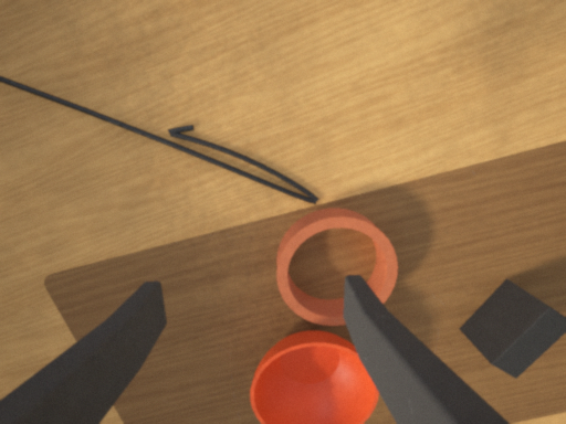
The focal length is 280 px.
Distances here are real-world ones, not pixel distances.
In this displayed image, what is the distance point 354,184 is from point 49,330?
296 mm

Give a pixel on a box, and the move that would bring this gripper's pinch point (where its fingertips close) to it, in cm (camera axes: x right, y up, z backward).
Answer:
[513, 328], offset (19.1, -5.4, -10.3)

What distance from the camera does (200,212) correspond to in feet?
0.73

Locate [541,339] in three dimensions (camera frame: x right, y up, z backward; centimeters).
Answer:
(19.5, -9.7, -21.3)

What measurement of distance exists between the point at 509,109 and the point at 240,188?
20.7 cm

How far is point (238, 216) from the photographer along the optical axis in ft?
0.74

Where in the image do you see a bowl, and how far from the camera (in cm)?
(312,382), 26.9 cm

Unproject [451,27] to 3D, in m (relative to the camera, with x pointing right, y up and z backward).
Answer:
(0.114, 0.125, -0.191)

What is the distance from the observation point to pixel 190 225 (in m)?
0.23

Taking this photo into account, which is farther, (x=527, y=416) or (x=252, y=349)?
(x=527, y=416)

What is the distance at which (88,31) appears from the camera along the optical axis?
18.7 cm

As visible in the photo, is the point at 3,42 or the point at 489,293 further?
the point at 489,293

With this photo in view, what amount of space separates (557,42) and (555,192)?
0.11m

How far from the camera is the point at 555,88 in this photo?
0.20 meters

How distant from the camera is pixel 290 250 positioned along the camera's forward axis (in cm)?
20.8

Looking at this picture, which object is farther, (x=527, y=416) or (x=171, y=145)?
(x=527, y=416)

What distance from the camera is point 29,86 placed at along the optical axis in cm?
19.4

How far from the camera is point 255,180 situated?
21.4 centimetres

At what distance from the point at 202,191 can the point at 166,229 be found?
44mm
